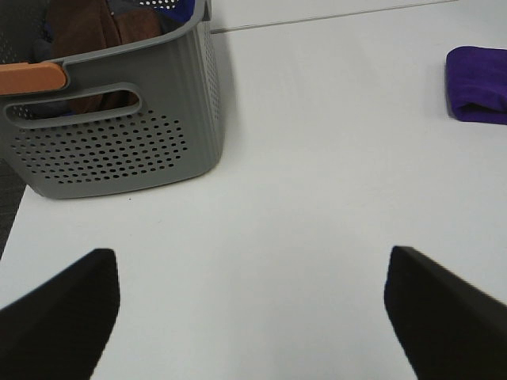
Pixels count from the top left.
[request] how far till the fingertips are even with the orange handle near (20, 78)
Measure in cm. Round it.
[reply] About 23 centimeters.
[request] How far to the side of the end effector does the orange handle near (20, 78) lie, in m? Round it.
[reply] 0.19 meters to the left or so.
